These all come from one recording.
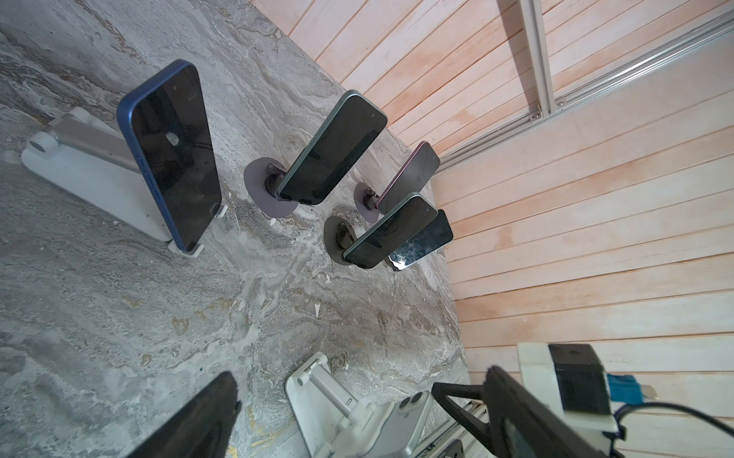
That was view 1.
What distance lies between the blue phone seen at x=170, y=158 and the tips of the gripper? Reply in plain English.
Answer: Right now, the blue phone seen at x=170, y=158 is 19.3 cm from the gripper tips.
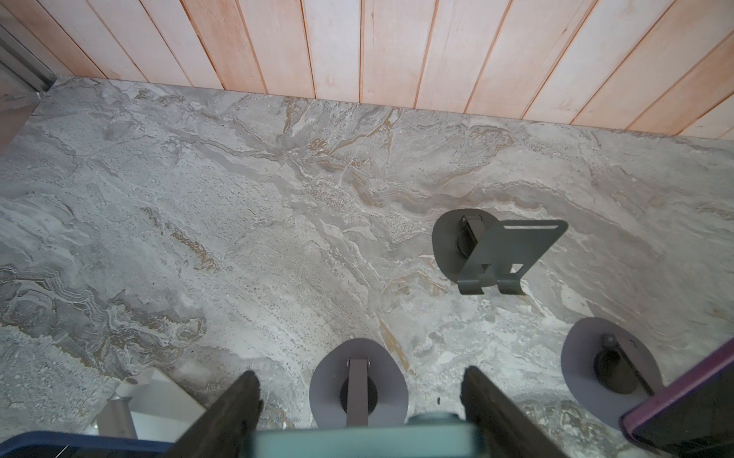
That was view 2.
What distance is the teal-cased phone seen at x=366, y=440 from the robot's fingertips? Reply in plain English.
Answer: The teal-cased phone seen at x=366, y=440 lies roughly 2.7 cm from the fingertips.
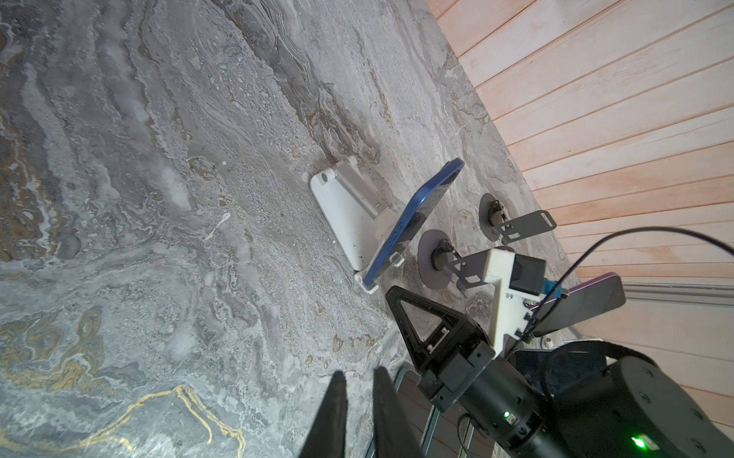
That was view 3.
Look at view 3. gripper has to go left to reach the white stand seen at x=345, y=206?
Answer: Yes
